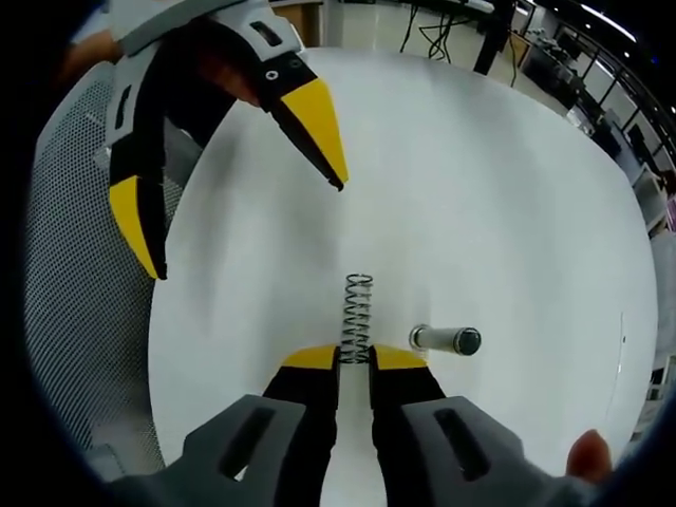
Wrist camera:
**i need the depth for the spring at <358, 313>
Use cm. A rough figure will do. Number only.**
13

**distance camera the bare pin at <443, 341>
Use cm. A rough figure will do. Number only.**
8

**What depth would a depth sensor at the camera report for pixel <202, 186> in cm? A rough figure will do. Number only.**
16

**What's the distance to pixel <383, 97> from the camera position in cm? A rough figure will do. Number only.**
21

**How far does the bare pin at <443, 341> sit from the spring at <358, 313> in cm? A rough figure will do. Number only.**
6

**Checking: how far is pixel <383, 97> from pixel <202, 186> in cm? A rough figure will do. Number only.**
21

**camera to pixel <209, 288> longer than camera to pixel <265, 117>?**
No.

